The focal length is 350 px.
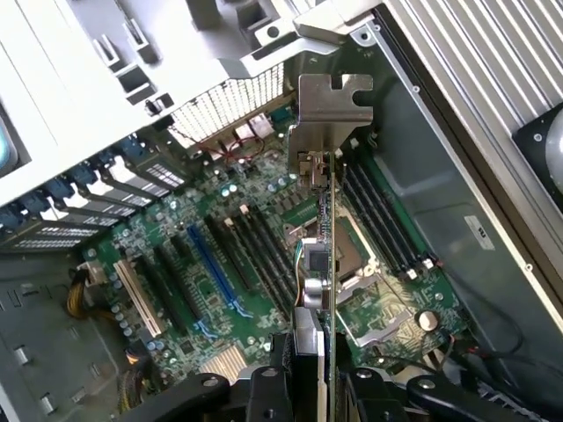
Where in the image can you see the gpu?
(328, 258)

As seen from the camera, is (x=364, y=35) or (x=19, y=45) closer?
(x=364, y=35)

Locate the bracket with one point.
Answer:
(332, 120)

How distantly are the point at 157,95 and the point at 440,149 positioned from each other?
0.640ft

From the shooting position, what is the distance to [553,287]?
0.22m

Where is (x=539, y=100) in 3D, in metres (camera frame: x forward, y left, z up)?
(0.413, -0.312, 0.138)

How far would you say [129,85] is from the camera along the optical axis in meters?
0.37

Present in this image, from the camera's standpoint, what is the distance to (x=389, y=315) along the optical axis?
36.5 cm

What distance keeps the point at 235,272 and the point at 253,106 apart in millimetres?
170

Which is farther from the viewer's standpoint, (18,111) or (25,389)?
(18,111)

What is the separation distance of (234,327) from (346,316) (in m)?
0.12

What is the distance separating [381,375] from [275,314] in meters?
0.28

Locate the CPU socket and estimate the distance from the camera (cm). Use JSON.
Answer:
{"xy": [366, 281], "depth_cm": 36.0}

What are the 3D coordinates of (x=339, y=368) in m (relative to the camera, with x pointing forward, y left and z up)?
(0.106, -0.018, -0.047)

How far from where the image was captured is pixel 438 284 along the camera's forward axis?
37.0cm

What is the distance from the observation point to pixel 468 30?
41.9 cm

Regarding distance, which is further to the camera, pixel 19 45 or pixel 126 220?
pixel 19 45

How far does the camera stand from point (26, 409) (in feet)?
0.73

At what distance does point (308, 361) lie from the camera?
0.381 feet

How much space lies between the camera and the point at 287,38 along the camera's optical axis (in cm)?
24.9
